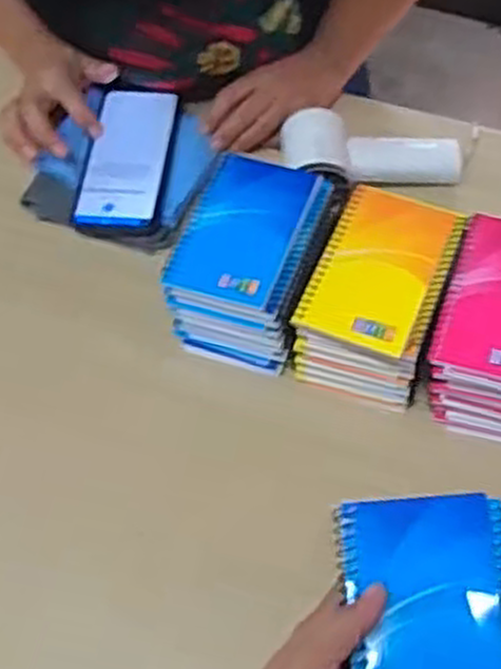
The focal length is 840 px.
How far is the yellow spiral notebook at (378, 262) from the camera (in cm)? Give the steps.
Edges: (410, 198), (349, 345)
True size across the line of sight ≈ 12.0 cm
Apparent size = √((410 - 349)² + (345 - 198)²) = 159 px
Depth = focal length · true size / apparent size = 840 · 12.0 / 159 = 63.4 cm
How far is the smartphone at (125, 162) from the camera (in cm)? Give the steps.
Edges: (140, 89), (110, 236)
True size across the line of sight ≈ 13.8 cm
Apparent size = √((140 - 110)² + (236 - 89)²) = 150 px
Depth = focal length · true size / apparent size = 840 · 13.8 / 150 = 77.3 cm
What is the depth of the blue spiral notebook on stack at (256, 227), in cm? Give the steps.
Edges: (275, 164), (217, 310)
True size across the line of sight ≈ 12.4 cm
Apparent size = √((275 - 217)² + (310 - 164)²) = 157 px
Depth = focal length · true size / apparent size = 840 · 12.4 / 157 = 66.3 cm
